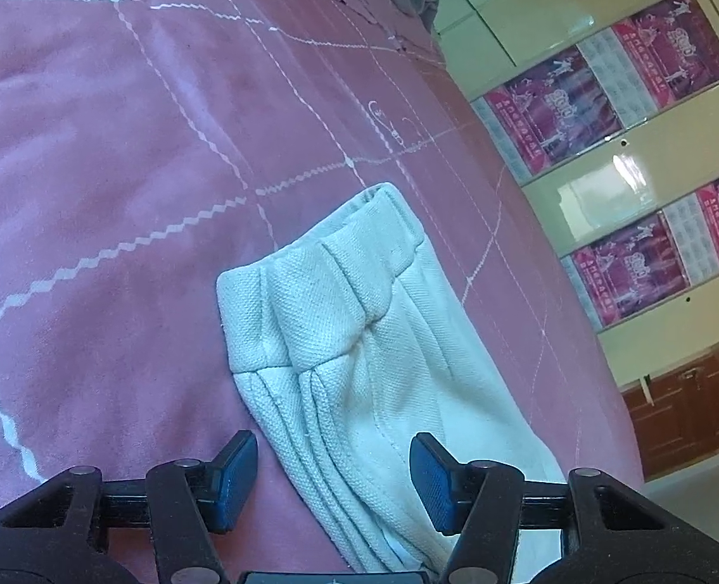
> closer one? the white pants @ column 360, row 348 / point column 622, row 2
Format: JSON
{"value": "white pants @ column 360, row 348"}
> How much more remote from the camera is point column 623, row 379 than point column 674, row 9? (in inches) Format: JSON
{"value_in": 28.9}
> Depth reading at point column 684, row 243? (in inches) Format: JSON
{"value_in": 68.5}
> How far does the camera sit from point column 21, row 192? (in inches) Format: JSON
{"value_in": 4.9}
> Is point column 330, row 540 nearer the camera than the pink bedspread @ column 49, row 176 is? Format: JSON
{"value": false}
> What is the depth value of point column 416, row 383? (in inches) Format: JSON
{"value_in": 9.1}
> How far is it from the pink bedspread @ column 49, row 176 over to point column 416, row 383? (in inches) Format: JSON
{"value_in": 7.3}
